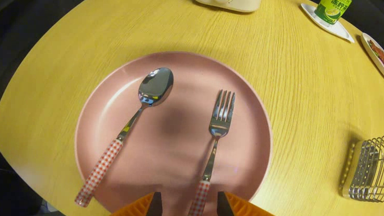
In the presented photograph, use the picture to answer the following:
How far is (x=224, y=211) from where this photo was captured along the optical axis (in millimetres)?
101

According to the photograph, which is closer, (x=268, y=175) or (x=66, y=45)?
(x=268, y=175)

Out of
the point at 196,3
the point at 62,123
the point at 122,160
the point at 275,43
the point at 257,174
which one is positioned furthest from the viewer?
the point at 196,3

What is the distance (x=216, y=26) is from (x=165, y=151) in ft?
0.761

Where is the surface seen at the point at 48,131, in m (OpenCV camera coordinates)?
(-0.219, 0.032, 0.191)

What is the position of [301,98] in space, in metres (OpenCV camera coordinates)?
(0.144, -0.019, 0.193)

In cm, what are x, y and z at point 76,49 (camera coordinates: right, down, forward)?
(-21.3, -13.4, 25.1)

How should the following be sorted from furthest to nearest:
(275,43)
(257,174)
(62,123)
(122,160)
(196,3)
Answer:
(196,3)
(275,43)
(62,123)
(122,160)
(257,174)

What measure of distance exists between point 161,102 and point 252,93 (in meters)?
0.099

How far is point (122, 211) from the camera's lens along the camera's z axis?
3.68 inches

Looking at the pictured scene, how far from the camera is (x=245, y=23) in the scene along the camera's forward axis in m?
0.253

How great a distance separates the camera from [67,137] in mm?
185

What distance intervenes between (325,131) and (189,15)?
11.72 inches

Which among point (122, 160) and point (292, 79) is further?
point (292, 79)

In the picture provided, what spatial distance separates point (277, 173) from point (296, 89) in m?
0.126

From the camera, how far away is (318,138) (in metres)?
0.170

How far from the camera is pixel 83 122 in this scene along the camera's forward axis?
0.166 meters

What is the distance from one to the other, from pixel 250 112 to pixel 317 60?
18.6cm

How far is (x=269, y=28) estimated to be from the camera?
0.249 m

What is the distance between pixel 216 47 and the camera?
22.9 cm

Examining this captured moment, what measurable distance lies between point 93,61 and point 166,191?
23.9cm

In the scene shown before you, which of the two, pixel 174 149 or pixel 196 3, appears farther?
pixel 196 3

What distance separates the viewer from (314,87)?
0.199 metres
